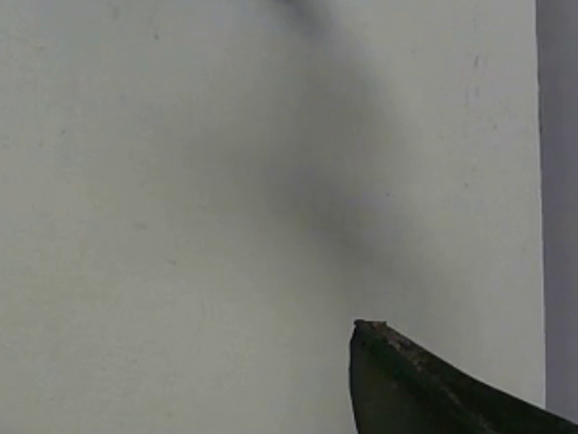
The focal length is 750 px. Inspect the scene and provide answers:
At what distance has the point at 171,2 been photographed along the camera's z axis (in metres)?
0.331

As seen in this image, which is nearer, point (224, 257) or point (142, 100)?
point (142, 100)

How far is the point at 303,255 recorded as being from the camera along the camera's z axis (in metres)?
0.403

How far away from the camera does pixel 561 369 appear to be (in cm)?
77.3

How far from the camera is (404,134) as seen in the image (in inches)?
20.46

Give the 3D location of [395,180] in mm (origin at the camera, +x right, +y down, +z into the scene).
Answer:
(66, -23, 503)

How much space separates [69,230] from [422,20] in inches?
14.42

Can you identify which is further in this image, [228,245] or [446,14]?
[446,14]

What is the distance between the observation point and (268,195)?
38.2cm

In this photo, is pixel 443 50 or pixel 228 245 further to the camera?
pixel 443 50

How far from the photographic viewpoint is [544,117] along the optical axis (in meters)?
0.827

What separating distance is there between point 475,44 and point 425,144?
0.144 meters

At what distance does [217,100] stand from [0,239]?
14.0 centimetres

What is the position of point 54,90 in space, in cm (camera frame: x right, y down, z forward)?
(-8.7, -4.7, 27.0)

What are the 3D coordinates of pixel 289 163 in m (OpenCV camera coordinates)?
(-0.001, -0.028, 0.400)

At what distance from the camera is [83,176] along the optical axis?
27.9 cm

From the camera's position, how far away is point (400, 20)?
1.743ft

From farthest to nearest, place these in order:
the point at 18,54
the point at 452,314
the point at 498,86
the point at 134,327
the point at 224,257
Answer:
the point at 498,86
the point at 452,314
the point at 224,257
the point at 134,327
the point at 18,54

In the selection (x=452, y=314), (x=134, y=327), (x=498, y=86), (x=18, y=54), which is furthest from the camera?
(x=498, y=86)

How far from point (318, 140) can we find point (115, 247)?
169mm

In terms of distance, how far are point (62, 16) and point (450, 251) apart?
1.215ft

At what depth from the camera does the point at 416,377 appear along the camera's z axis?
11.3 cm

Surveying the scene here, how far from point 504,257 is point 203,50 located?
0.404 metres
